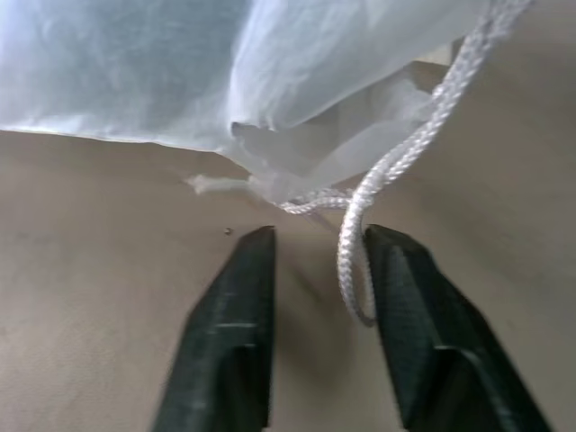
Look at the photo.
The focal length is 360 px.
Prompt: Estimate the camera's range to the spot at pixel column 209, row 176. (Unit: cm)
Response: Close to 11.6 centimetres.

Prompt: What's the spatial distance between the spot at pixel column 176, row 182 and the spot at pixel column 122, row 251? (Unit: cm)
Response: They're about 2.5 centimetres apart.

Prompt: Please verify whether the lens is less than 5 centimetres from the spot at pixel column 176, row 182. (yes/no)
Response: No

